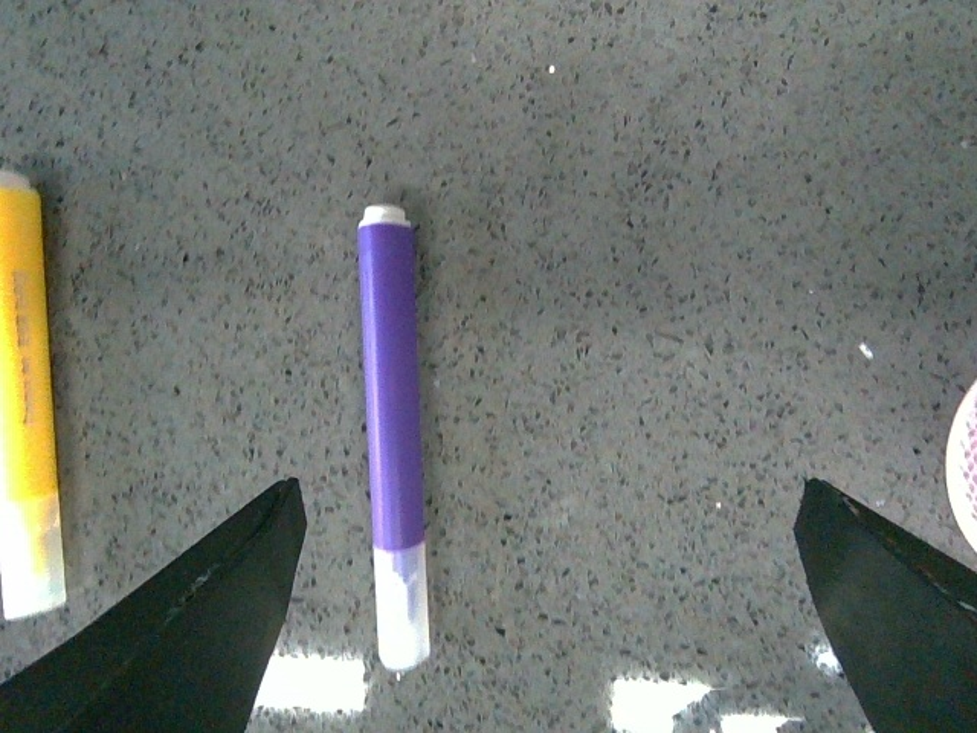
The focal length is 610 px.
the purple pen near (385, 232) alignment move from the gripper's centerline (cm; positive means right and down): [-3.7, -1.9]
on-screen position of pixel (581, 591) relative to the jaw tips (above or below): below
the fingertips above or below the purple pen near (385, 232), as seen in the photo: below
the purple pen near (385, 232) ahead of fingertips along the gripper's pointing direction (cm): 9.0
